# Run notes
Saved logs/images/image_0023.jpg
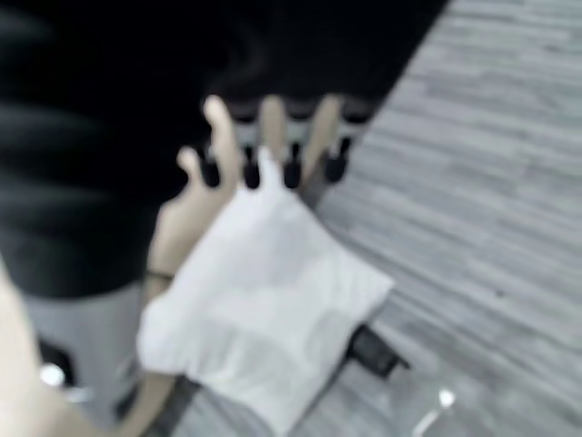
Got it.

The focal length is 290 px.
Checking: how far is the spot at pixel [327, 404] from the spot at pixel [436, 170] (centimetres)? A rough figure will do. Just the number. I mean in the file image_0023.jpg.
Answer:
56
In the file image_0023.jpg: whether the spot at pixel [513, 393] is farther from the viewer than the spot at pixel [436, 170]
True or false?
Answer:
False
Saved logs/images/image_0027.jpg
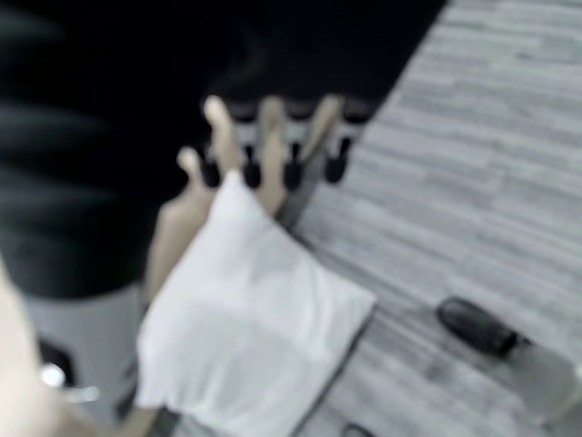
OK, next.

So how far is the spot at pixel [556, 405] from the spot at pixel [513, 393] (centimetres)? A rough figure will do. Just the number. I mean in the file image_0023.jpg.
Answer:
6
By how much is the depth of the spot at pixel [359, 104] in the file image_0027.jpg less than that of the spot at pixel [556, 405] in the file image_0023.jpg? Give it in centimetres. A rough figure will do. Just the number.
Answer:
36
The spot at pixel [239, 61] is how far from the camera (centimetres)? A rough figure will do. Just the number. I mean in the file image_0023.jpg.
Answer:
7
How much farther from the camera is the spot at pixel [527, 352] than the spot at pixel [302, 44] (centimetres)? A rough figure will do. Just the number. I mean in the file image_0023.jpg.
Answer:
43
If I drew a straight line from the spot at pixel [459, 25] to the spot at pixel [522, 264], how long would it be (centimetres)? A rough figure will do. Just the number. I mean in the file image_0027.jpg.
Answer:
61
